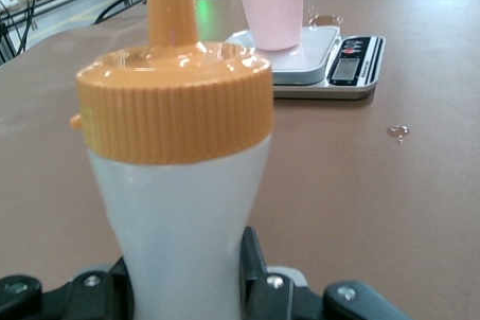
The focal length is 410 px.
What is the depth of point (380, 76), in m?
0.45
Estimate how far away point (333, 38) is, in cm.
48.8
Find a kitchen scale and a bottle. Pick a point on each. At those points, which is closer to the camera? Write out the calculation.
Kitchen scale: pixel (333, 67), depth ≈ 44.3 cm
Bottle: pixel (175, 119), depth ≈ 9.4 cm
Compare the depths: 9.4 < 44.3
Closer: bottle
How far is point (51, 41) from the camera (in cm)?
87.8
